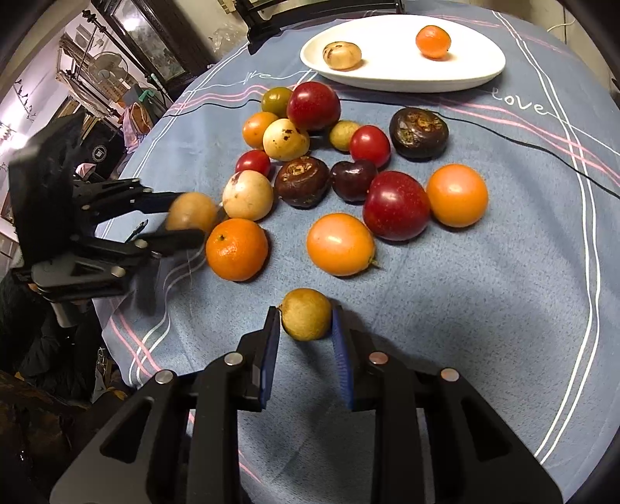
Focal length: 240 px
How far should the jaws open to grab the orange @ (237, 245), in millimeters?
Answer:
42 mm
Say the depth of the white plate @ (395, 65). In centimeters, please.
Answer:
19.6 cm
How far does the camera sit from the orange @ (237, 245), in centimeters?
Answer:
14.7 cm
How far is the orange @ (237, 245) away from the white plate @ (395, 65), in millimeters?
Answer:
259 mm
